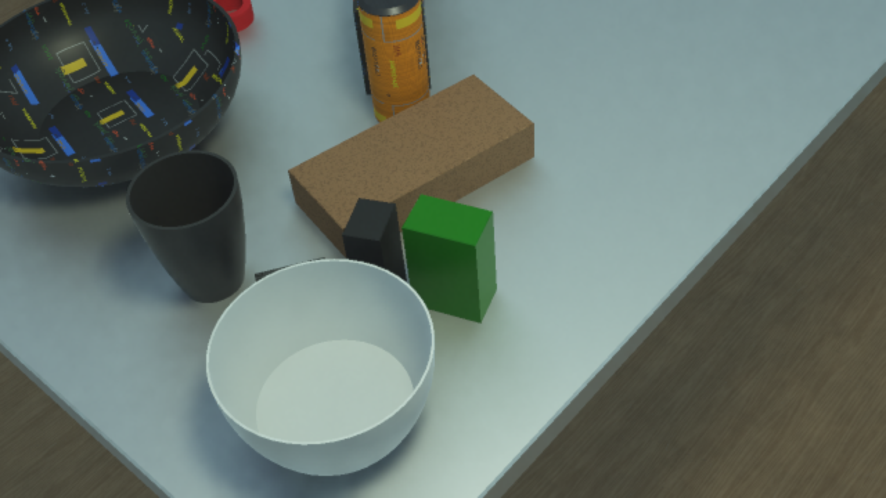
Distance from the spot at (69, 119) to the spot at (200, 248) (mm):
314
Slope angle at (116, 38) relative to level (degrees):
45
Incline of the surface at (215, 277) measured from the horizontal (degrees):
79
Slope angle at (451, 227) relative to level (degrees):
0
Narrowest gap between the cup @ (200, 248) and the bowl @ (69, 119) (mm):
63
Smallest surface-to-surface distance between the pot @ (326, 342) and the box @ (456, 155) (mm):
69
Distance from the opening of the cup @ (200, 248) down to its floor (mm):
96
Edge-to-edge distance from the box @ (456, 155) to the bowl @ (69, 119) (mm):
88
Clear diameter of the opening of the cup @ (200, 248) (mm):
78
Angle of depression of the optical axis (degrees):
48
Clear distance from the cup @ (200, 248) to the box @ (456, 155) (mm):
61
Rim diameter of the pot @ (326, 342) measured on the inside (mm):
152
